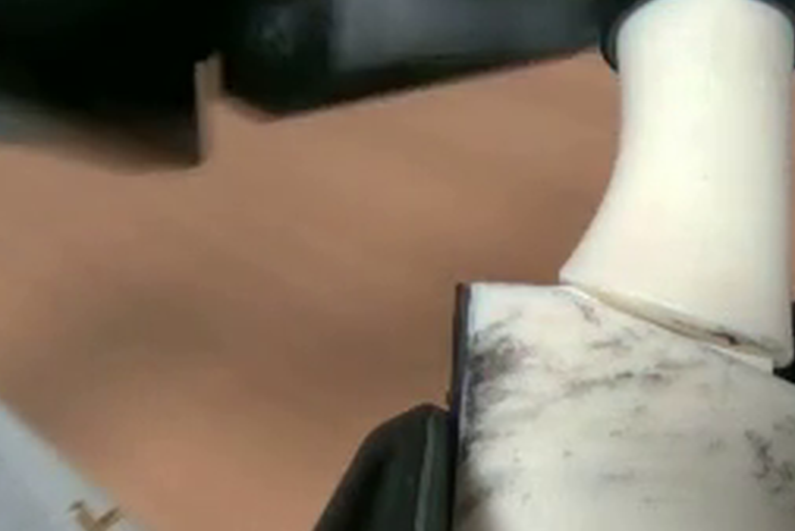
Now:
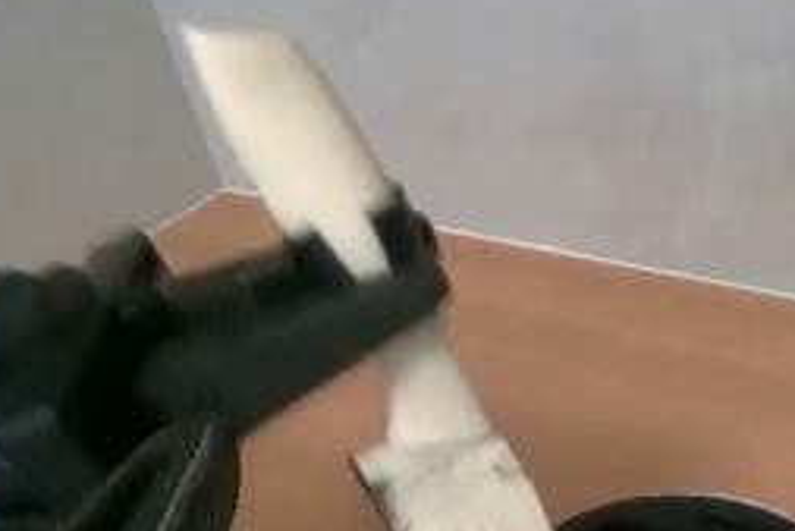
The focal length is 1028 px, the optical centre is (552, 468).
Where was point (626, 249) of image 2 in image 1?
hidden
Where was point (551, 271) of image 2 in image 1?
hidden
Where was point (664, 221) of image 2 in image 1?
out of view
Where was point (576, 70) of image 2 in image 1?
out of view
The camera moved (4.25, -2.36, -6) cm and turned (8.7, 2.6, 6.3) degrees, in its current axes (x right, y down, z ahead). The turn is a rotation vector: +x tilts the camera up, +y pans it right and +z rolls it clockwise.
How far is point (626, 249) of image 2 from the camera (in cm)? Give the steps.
Same point in image 1: hidden, so can't triangulate
Depth ≈ 87.6 cm
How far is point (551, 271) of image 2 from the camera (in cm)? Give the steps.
Same point in image 1: hidden, so can't triangulate
Depth ≈ 91.2 cm
